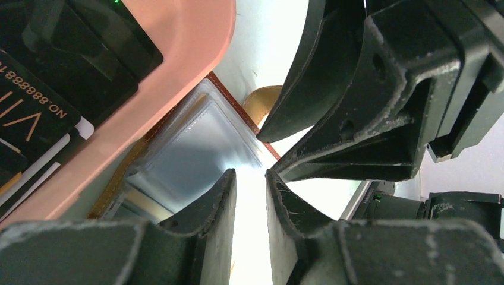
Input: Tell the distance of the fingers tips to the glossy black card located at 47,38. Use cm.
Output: 10.9 cm
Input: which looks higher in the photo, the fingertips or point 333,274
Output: the fingertips
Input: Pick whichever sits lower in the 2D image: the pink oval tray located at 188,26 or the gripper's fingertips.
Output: the gripper's fingertips
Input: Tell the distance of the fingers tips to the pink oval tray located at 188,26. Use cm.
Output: 8.8 cm
